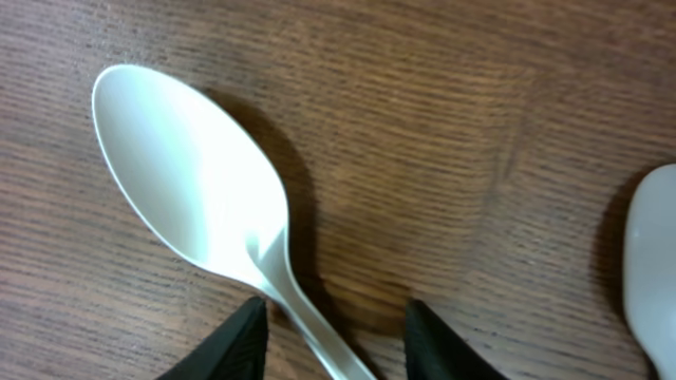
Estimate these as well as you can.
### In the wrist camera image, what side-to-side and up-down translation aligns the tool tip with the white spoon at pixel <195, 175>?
Left 0.04 m, then up 0.04 m

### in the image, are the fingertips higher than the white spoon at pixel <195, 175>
No

